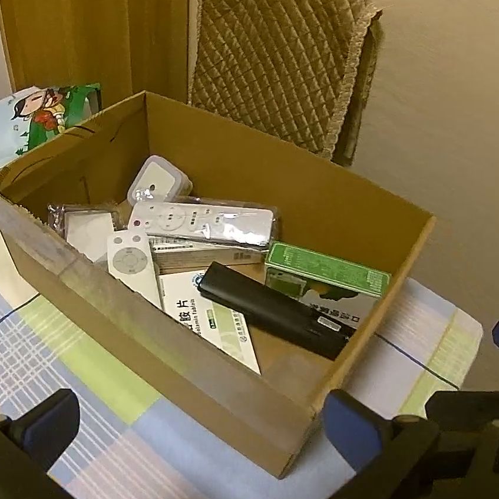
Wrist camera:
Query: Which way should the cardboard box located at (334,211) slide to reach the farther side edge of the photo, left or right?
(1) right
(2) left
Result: 2
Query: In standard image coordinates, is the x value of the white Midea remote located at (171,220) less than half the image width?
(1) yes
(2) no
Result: 1
